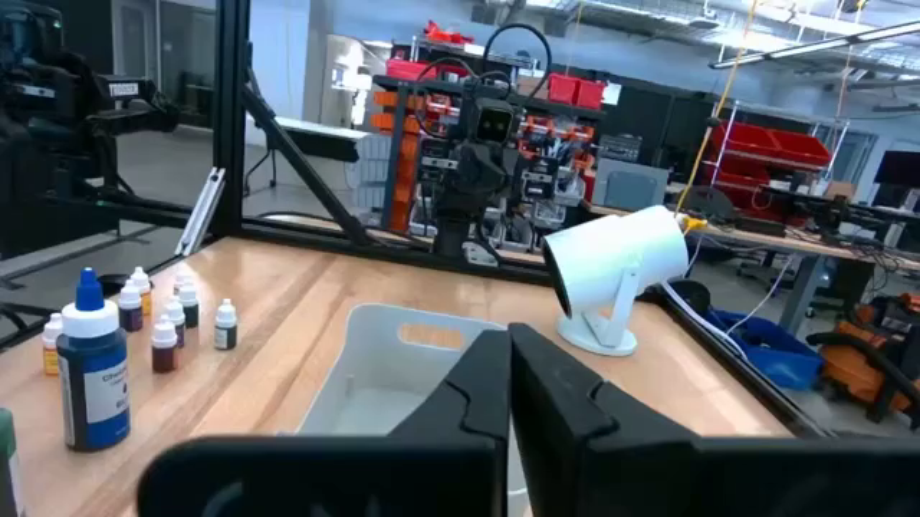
Input: Could you estimate how far the bottle near <94, 339> is from the fingertips of the gripper?
Output: About 29.3 centimeters from the bottle near <94, 339>.
